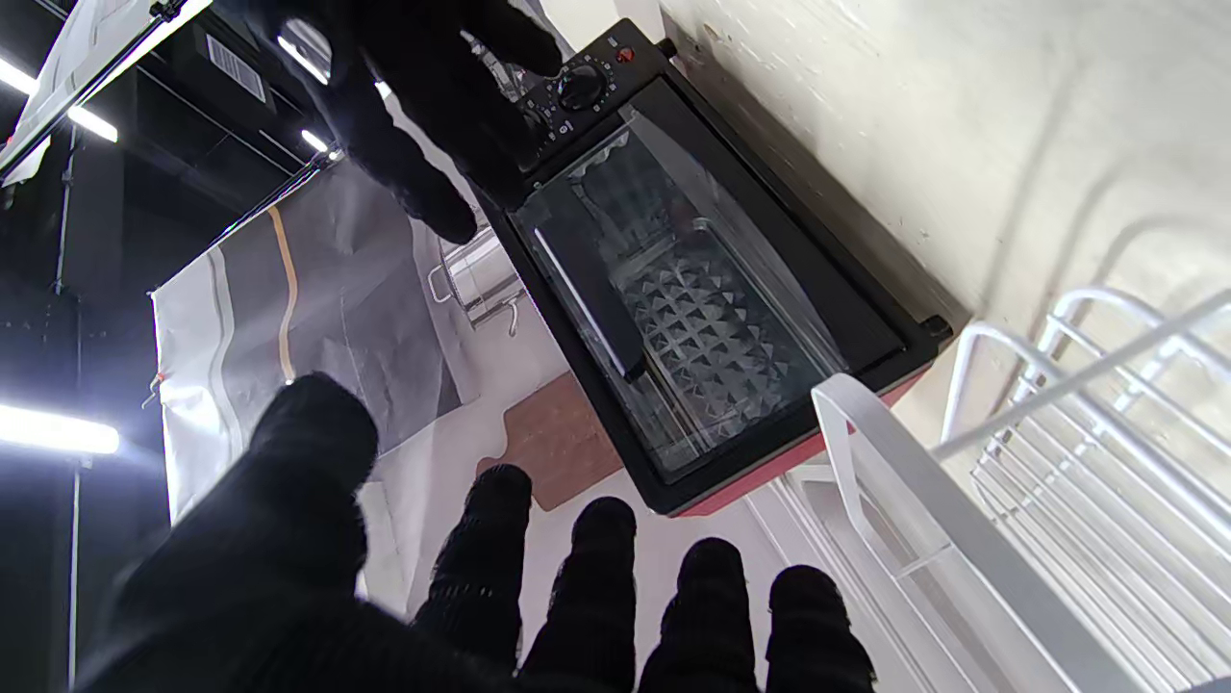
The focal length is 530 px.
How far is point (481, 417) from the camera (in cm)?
72.6
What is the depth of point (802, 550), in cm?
55.5
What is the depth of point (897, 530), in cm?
54.1
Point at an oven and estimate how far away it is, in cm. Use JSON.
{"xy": [712, 306], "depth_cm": 33.5}
